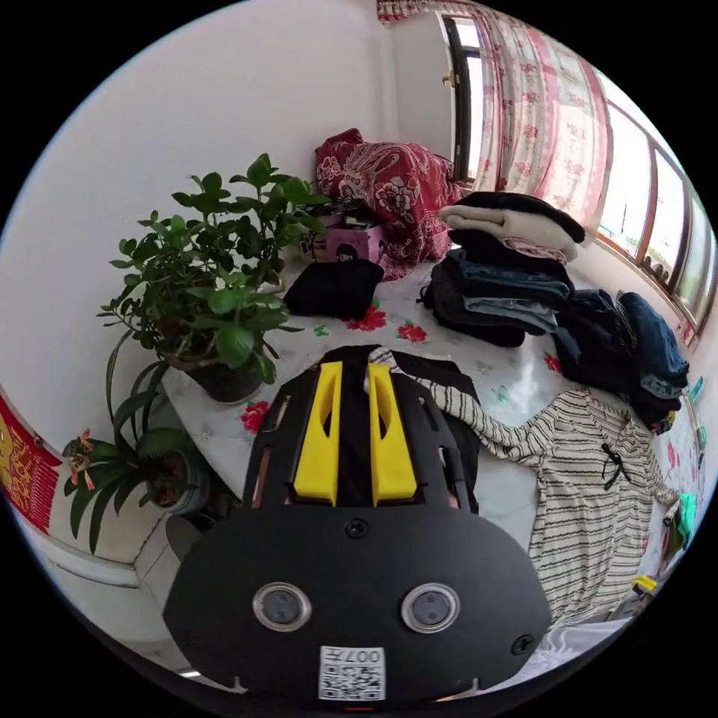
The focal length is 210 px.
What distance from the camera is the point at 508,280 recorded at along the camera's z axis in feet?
1.49

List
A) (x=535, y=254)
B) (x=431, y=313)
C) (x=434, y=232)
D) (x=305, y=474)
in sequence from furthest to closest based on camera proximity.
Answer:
(x=434, y=232) → (x=431, y=313) → (x=535, y=254) → (x=305, y=474)

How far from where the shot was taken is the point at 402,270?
90.7 centimetres

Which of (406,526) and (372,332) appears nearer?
(406,526)

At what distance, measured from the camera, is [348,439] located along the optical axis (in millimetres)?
316

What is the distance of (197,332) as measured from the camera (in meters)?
0.34

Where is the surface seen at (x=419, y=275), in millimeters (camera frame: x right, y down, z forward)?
(271, -415, 903)

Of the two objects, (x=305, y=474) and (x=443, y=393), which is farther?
(x=443, y=393)

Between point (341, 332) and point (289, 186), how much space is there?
433 mm

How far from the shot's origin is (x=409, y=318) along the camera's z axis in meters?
0.68

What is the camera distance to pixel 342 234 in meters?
0.77

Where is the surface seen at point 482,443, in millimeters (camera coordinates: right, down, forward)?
(243, 155, 360)

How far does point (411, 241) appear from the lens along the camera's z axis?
81.8 cm

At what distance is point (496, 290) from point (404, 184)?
23.24 inches

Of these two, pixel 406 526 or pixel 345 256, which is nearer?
pixel 406 526

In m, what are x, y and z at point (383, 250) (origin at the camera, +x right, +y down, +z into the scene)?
(0.101, -0.516, 0.861)

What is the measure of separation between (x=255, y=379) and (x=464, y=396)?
0.46m

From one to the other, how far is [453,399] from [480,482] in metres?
0.19

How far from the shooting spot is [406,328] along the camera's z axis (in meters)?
0.65

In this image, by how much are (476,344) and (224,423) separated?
747mm

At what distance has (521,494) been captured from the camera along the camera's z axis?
0.31 meters

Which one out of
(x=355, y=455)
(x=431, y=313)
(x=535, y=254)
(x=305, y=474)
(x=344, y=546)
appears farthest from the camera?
(x=431, y=313)

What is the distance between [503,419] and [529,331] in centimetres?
29.9
